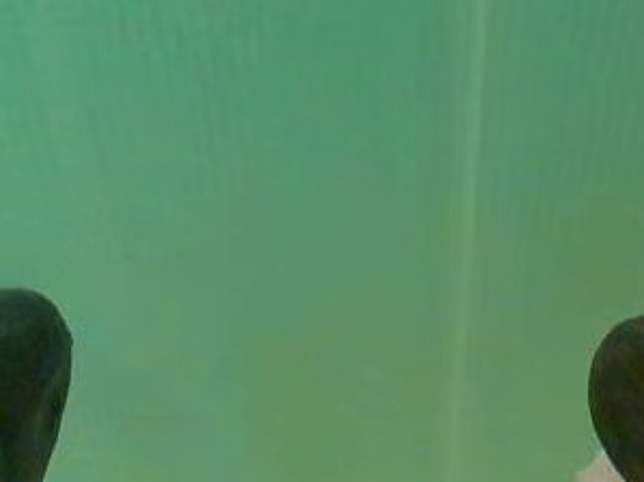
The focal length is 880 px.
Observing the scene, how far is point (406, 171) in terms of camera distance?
0.152 meters

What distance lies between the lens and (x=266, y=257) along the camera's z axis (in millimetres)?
159

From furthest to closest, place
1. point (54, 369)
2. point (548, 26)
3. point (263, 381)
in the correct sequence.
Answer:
1. point (263, 381)
2. point (548, 26)
3. point (54, 369)

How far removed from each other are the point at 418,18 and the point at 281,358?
0.069 metres

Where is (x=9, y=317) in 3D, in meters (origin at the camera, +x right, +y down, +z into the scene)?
(-0.032, 0.008, 0.087)

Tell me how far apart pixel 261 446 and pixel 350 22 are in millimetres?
88

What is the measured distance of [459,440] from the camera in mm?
181

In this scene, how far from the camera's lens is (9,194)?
151 mm

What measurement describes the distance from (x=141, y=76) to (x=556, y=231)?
0.078 metres

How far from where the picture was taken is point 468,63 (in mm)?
143

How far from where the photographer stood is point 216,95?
5.67 inches

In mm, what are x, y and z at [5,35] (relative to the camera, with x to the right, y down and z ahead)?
(-51, -33, 137)

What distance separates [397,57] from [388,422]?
7.6cm

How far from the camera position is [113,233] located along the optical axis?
0.511 ft

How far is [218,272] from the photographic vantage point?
160mm

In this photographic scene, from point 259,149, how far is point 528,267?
55mm

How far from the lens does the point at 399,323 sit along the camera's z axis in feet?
0.548

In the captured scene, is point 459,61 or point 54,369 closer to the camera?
point 54,369

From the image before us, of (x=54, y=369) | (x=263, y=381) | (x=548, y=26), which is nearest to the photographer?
(x=54, y=369)

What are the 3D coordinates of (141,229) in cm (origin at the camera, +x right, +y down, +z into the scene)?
(-3.3, -0.2, 15.6)

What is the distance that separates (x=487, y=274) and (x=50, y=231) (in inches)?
3.18

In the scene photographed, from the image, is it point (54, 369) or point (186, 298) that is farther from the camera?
point (186, 298)

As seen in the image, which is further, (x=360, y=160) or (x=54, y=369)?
(x=360, y=160)
